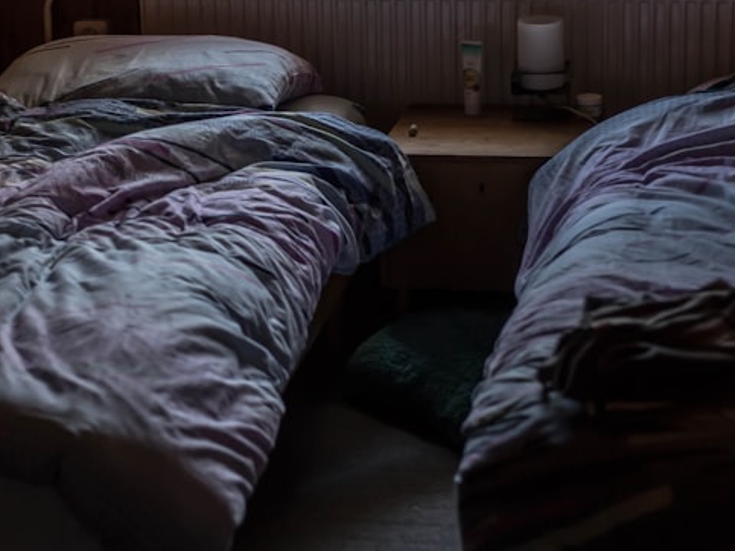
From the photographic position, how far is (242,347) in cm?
262

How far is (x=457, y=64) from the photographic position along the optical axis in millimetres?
4218

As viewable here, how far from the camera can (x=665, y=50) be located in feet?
13.5

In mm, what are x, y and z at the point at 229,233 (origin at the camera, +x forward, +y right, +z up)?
(3035, -236, 71)

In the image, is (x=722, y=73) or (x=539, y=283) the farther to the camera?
(x=722, y=73)

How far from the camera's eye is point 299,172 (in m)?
3.47

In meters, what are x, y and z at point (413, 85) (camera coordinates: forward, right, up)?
(4.27, 0.11, 0.45)

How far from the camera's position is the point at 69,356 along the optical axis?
2436mm

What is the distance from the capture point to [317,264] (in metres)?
3.18

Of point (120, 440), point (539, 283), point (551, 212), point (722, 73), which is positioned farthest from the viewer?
point (722, 73)

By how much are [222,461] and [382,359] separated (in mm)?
1184

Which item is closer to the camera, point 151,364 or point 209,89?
point 151,364

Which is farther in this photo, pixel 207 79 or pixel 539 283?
pixel 207 79

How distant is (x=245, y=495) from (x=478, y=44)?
78.0 inches

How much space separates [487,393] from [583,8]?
1918 mm

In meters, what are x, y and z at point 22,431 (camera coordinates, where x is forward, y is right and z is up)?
(2.23, -0.43, -0.20)

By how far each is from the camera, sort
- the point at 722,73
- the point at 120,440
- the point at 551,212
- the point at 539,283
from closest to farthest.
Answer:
the point at 120,440 < the point at 539,283 < the point at 551,212 < the point at 722,73

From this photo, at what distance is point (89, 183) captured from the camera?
10.7ft

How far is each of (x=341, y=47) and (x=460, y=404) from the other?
1.27 metres

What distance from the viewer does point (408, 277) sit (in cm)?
387

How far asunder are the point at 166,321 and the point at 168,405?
0.84 feet

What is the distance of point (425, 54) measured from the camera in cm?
422

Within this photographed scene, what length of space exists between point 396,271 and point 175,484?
169 cm
